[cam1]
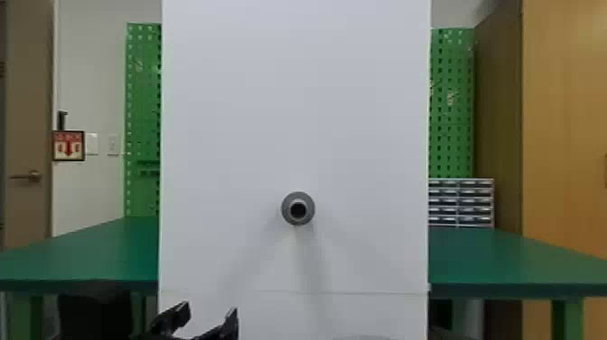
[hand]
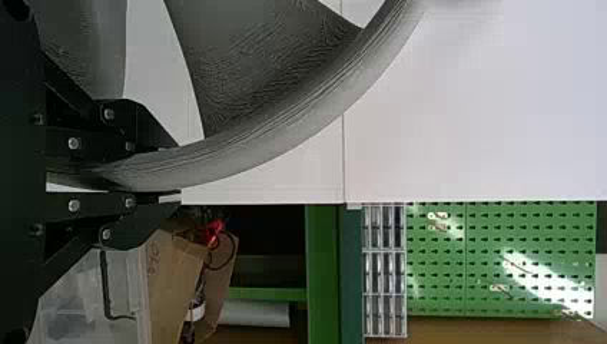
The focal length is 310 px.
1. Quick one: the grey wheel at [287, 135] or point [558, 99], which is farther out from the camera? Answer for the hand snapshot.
point [558, 99]
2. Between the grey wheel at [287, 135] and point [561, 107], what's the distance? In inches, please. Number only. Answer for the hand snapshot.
17.3
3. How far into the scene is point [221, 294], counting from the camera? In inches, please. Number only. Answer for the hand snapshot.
36.8
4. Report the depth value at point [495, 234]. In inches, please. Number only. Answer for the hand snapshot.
48.3
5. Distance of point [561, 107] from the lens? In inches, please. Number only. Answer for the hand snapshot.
15.3
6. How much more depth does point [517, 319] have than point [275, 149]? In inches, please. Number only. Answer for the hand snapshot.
44.3
